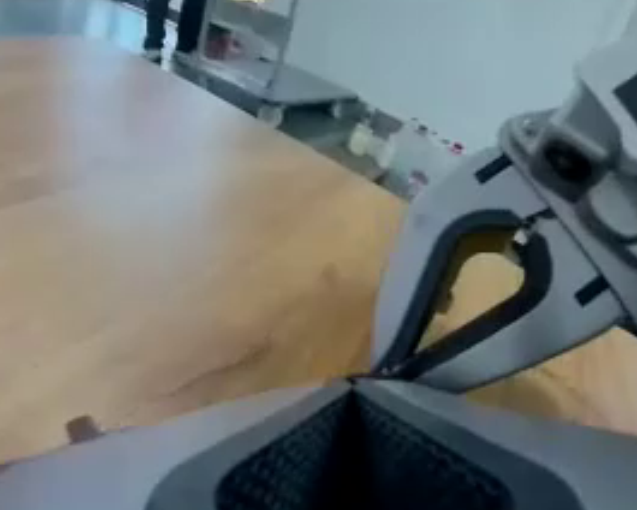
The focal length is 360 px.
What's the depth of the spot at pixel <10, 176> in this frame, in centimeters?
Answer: 23.9cm
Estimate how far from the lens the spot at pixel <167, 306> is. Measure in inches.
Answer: 8.5in
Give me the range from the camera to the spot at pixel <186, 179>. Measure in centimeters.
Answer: 31.8cm
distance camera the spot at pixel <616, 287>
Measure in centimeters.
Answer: 11.1cm
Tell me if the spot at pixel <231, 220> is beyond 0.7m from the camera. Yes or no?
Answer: no
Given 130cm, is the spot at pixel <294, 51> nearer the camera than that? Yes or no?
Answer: no
